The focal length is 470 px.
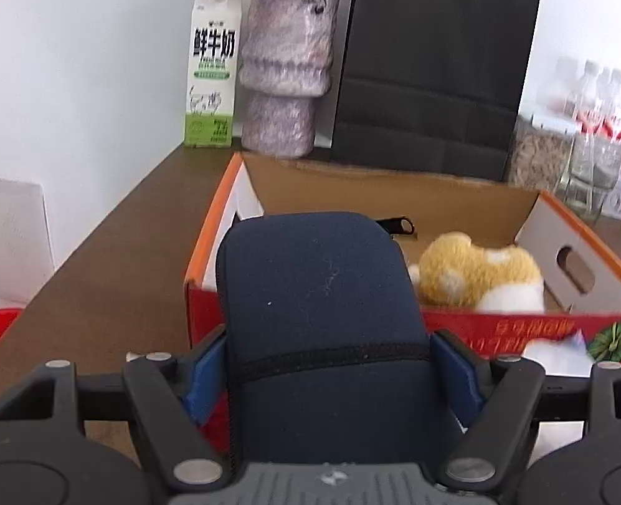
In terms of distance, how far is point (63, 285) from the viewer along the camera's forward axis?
343 millimetres

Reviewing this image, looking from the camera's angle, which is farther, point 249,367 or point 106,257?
point 106,257

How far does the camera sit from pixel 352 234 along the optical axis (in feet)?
0.529

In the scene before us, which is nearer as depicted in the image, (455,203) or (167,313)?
(167,313)

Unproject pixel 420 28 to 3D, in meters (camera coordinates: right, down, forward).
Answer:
(0.145, -0.298, 0.561)

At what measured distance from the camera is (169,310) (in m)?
0.340

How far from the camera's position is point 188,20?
671mm

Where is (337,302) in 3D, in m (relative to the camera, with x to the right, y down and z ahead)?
(0.008, 0.015, 0.141)

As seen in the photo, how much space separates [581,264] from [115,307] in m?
0.395

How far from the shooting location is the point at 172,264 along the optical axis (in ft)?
1.287

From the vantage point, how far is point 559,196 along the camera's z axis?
2.124 ft

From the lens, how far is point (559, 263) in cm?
40.5

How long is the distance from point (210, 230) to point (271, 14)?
1.262 ft

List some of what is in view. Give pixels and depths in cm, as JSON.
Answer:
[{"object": "navy pouch", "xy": [321, 303], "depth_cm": 14.1}]

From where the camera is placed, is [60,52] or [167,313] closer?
[167,313]

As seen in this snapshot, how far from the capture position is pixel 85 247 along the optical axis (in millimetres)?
397

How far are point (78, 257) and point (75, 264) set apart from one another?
0.011 meters

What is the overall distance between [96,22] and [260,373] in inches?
30.86
